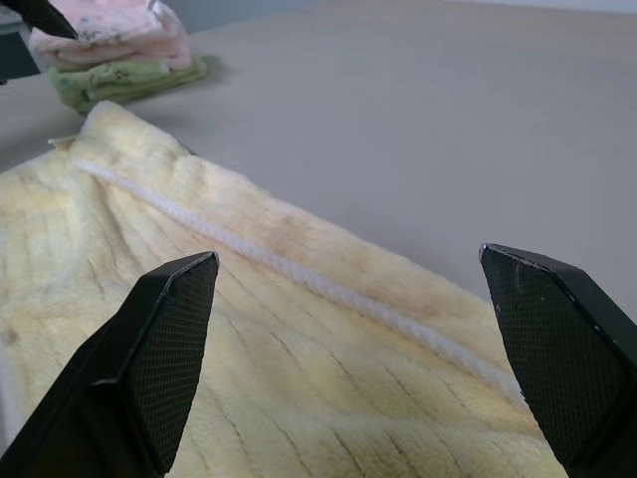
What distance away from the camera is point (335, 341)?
0.169 metres

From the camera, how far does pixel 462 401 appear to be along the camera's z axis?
0.139 metres

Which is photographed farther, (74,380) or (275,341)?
(275,341)

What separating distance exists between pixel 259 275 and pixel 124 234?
102mm

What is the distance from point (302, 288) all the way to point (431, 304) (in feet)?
0.203

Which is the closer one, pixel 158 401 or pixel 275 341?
pixel 158 401

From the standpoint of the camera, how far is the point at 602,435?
60 millimetres

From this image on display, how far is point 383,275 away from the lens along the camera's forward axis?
192mm

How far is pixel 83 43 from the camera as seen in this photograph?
0.426 m

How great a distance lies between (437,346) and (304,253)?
0.273ft

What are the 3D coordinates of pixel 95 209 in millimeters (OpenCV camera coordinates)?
(-149, -18, 264)

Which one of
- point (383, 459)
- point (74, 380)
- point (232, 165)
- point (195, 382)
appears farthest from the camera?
point (232, 165)

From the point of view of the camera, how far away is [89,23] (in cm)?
44.5

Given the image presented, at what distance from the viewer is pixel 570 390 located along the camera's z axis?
6.7 centimetres

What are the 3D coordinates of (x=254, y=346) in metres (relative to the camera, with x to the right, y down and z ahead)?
(-0.026, 0.048, 0.170)

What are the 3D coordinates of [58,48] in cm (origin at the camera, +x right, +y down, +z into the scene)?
(-27.6, -20.1, 41.7)

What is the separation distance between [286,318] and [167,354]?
0.113 meters

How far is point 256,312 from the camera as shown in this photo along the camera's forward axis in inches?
7.30

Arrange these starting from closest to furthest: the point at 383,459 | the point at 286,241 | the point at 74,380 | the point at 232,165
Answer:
1. the point at 74,380
2. the point at 383,459
3. the point at 286,241
4. the point at 232,165

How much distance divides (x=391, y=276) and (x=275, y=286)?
0.190ft

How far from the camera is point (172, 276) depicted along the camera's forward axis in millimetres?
76

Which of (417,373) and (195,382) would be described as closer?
(195,382)

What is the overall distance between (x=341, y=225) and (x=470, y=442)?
0.132 metres
